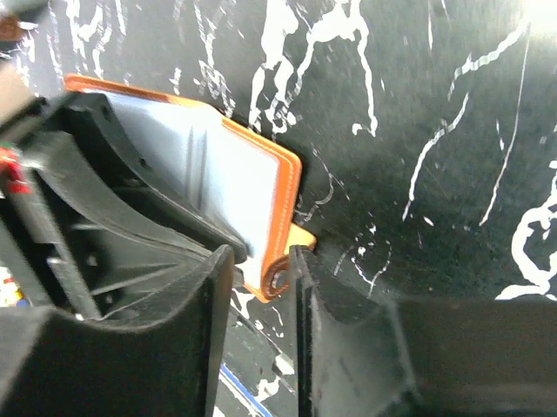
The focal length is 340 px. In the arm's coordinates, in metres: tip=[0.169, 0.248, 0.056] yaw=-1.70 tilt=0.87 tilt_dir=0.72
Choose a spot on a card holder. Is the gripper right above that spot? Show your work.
Card holder: at (232, 174)
Going straight down, the gripper lands at: (314, 223)
Offset right in the picture: about -0.053 m
Offset up in the picture: about 0.018 m
Picture right, in the arm's axes = (cos(yaw), sin(yaw)) = (cos(-1.70), sin(-1.70)) = (-0.129, -0.992)
Picture up, in the arm's axes = (-sin(yaw), cos(yaw)) = (0.992, -0.129)
Move = offset right * picture right + offset up * picture up = -0.053 * (-0.129, -0.992) + 0.018 * (0.992, -0.129) = (0.025, 0.050) m
Goal = tip + move = (0.169, 0.248) + (0.025, 0.050) = (0.194, 0.298) m
Distance to move = sqrt(0.025^2 + 0.050^2) = 0.056 m
Lined up (within 0.02 m)? 0.056 >= 0.02, so no
